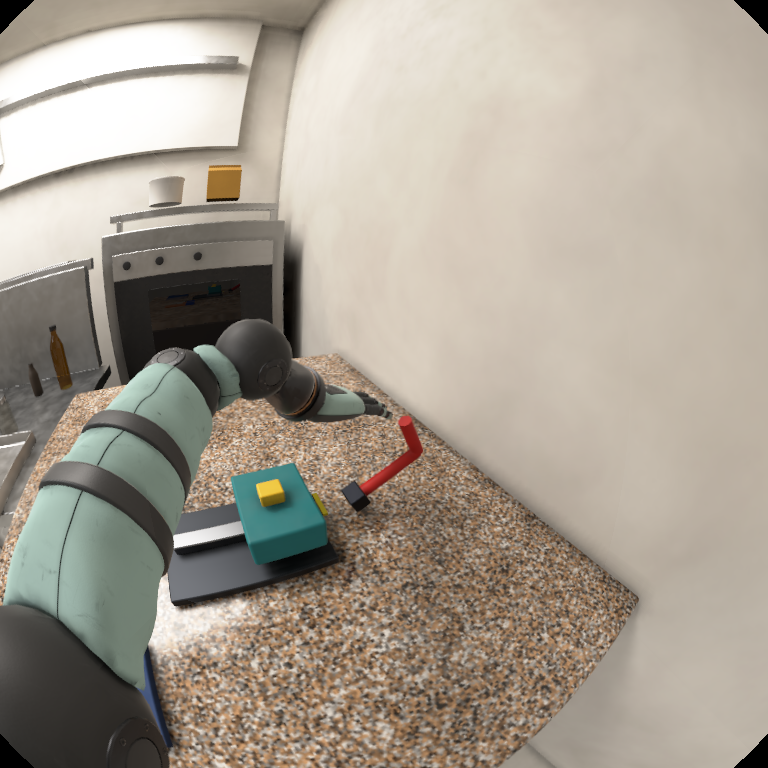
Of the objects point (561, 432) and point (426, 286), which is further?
point (426, 286)

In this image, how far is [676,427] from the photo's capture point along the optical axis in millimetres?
287

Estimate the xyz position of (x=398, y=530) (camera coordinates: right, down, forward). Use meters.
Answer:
(0.024, 0.244, 0.482)

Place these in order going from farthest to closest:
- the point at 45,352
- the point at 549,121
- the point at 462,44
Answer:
the point at 45,352, the point at 462,44, the point at 549,121

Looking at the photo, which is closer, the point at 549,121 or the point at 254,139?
the point at 549,121

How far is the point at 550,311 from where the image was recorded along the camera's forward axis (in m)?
0.446

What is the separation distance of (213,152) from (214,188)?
556mm

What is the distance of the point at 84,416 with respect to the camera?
62.0 centimetres

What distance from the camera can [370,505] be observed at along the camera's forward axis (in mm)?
530

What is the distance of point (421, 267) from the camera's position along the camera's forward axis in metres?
0.704

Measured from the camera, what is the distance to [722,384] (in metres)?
0.223

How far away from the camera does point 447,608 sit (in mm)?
351

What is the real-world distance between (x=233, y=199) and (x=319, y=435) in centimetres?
141.9

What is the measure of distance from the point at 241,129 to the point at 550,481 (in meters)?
2.372

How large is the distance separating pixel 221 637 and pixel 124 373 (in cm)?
142.8

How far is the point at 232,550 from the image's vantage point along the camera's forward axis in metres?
0.384

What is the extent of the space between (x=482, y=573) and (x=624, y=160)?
64.8cm

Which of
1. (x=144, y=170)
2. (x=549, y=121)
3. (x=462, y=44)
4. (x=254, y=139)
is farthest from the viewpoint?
(x=254, y=139)

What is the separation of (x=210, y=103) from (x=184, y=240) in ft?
3.642

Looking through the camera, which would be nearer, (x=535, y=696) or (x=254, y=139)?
(x=535, y=696)

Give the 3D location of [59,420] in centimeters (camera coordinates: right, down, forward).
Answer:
(-105.7, 11.9, 62.0)

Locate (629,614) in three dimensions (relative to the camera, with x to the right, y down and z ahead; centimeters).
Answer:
(39.3, 36.9, 29.1)

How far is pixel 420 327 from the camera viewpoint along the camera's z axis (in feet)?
2.451
